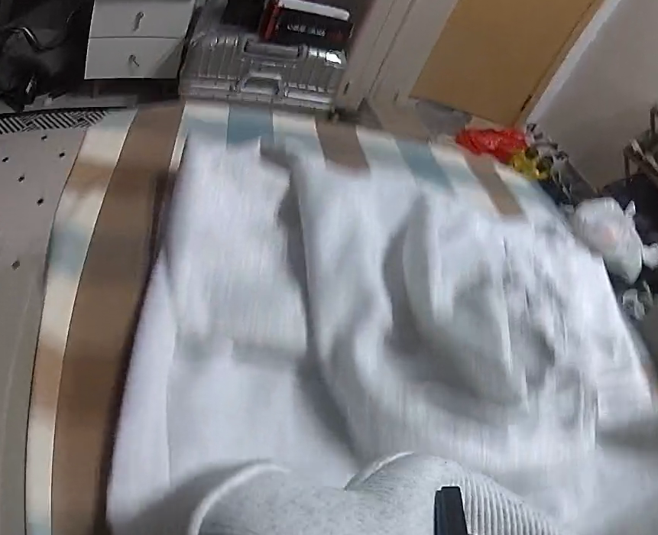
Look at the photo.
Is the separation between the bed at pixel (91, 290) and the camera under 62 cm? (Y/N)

Y

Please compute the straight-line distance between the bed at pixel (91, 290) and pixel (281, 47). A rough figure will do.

~1.02 m

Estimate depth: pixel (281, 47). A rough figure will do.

~1.15 m

